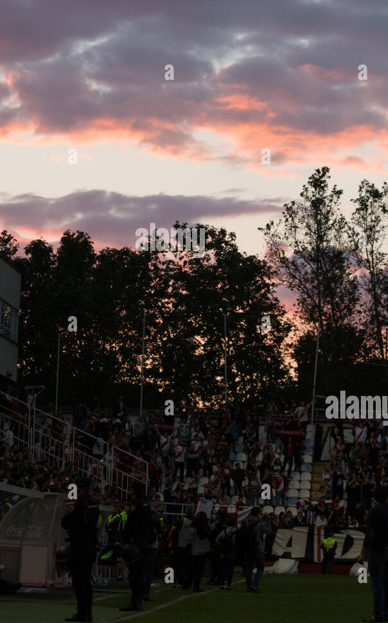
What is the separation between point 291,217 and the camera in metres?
78.3

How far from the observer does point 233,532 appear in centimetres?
2778

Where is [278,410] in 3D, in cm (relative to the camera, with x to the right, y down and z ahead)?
(493, 576, 6972)

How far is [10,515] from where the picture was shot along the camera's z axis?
23.7m

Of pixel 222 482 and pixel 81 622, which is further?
pixel 222 482

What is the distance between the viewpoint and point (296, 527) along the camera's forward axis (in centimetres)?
3950

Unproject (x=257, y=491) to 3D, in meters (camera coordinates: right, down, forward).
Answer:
(2.50, 7.10, 47.33)

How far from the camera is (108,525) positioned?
28.1 meters

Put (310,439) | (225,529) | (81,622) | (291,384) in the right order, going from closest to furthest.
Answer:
(81,622)
(225,529)
(310,439)
(291,384)

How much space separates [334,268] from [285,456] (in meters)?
28.8

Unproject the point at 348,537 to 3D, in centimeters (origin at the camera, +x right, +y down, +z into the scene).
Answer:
(502, 735, 3916)

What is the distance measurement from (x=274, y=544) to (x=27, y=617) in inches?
912

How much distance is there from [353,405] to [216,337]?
610 inches

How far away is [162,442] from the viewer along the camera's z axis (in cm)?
5048

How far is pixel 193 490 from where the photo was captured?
145 ft

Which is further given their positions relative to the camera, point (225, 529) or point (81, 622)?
point (225, 529)

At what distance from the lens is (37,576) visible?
23.5m

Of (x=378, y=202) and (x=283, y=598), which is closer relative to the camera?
(x=283, y=598)

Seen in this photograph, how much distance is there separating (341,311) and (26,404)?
33.4m

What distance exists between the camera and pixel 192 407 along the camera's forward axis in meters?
56.6

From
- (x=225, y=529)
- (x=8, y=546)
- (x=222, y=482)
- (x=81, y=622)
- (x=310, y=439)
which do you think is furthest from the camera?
(x=310, y=439)

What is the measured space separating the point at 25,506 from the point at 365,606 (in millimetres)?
6880

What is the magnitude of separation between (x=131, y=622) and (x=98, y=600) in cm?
477
